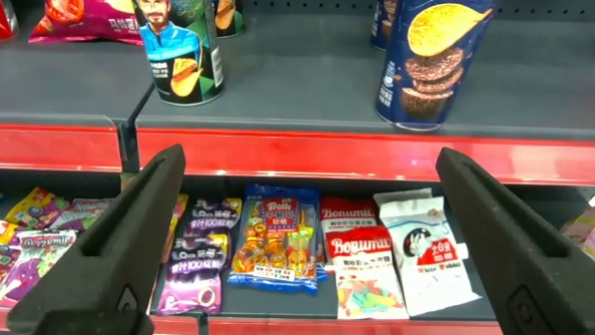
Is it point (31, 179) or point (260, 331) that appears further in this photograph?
point (31, 179)

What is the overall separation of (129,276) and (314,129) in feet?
0.72

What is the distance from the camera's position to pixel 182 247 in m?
0.64

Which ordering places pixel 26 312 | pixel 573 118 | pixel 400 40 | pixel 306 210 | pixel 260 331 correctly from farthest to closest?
1. pixel 306 210
2. pixel 260 331
3. pixel 573 118
4. pixel 400 40
5. pixel 26 312

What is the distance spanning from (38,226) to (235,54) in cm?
62.7

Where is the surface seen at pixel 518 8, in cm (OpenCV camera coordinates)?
(33.1, -23.8, 50.1)

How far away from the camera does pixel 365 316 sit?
1.857 ft

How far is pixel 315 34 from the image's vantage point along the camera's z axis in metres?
0.44

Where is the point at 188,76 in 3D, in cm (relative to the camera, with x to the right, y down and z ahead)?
(-9.5, -7.9, 28.3)

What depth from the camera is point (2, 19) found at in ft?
1.30

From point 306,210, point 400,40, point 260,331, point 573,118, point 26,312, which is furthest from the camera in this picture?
point 306,210

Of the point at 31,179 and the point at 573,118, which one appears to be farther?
the point at 31,179

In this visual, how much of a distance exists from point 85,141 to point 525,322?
32.0 centimetres

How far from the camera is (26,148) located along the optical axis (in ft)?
0.93

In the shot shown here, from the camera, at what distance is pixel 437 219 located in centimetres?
66.8

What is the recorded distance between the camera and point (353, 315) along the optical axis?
0.57 m

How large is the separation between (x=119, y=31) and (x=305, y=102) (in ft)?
0.83

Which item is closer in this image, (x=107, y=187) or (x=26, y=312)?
(x=26, y=312)

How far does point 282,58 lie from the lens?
381 millimetres

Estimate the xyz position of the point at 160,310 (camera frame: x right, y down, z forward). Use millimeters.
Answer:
(-237, 248, 555)

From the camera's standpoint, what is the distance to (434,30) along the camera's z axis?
23.2 centimetres

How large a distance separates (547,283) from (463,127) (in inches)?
9.41

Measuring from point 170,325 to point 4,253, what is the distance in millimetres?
457
